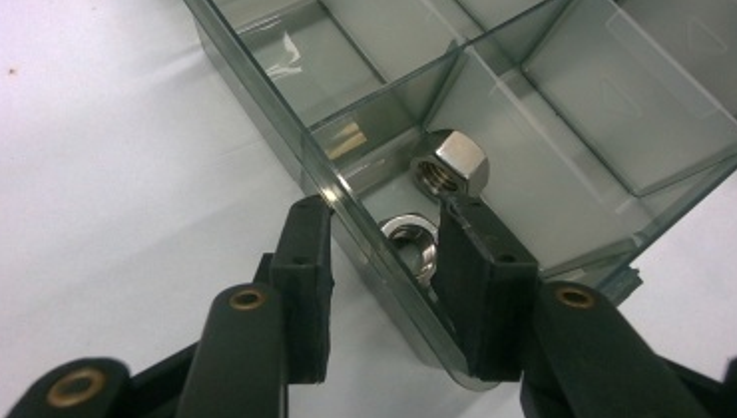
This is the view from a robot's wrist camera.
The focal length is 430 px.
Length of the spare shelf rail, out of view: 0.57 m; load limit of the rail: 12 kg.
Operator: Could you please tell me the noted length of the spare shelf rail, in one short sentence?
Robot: The spare shelf rail is noted as 0.57 m long.
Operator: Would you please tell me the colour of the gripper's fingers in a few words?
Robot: Black or very dark grey
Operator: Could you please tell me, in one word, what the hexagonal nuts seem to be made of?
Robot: Metal
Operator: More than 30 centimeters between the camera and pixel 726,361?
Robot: Nope.
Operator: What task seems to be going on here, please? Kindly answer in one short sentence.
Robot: The gripper seems to be picking up or placing a nut in a compartment of a divided tray.
